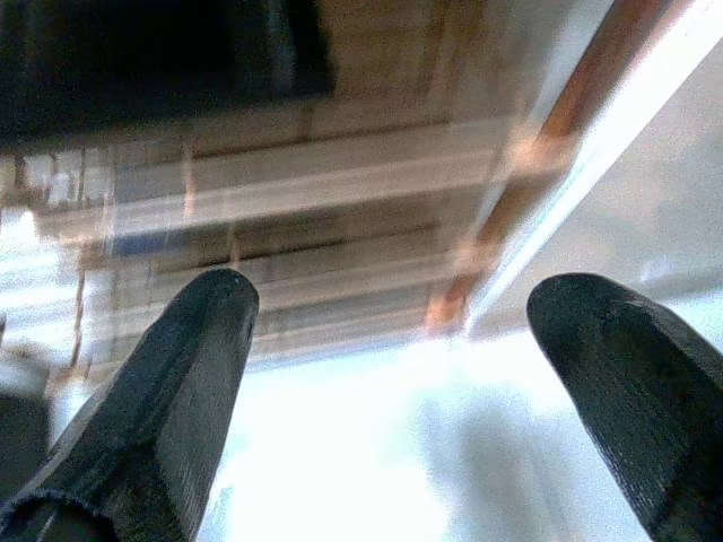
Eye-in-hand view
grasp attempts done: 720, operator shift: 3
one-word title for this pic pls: Blur
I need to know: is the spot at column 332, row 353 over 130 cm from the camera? no
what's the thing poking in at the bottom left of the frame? It's a dark, textured finger that looks like part of the gripper.
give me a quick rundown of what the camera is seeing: Two dark gripper fingers reach in from the lower corners over a bright white surface. Behind them is a motion-blurred background with brown horizontal bands, a dark shape at the top left and a slanted brown and white strip on the right. Most of the background is too smeared to identify.
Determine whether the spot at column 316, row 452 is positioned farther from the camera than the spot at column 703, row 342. yes
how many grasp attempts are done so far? 720 grasp attempts are done so far.
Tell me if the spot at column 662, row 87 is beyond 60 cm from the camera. no
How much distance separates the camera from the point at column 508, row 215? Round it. 46 cm
